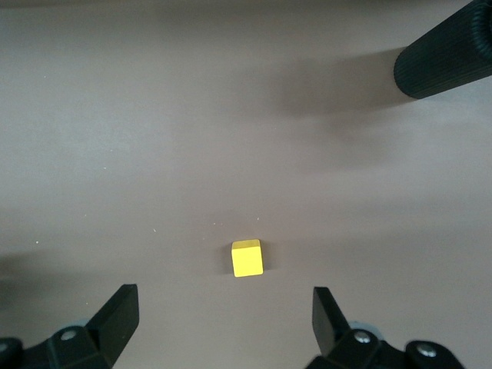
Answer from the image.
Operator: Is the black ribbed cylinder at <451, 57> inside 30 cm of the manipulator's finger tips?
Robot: No
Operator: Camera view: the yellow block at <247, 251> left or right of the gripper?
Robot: Right
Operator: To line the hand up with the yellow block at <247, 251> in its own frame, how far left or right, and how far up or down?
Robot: Right: 1.3 cm, down: 9.0 cm
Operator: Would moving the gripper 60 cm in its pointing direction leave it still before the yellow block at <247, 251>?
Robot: No
